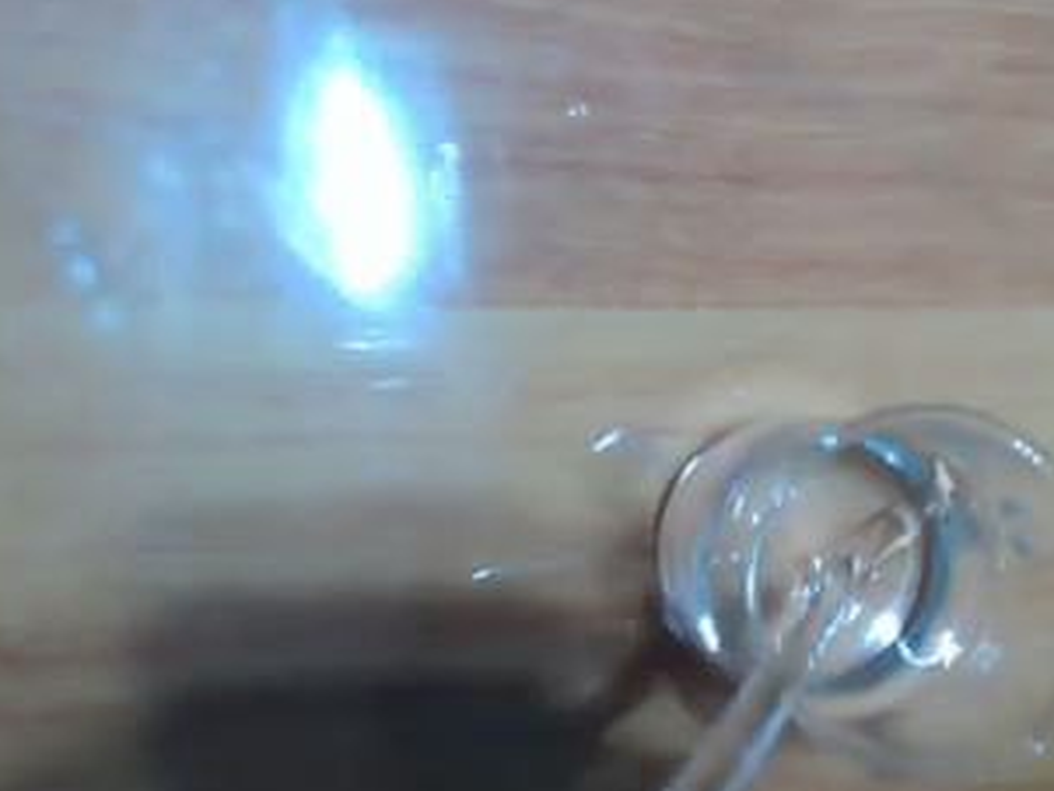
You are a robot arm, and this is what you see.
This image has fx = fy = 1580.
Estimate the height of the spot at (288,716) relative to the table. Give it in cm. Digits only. 0.0
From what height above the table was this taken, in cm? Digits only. 41.8
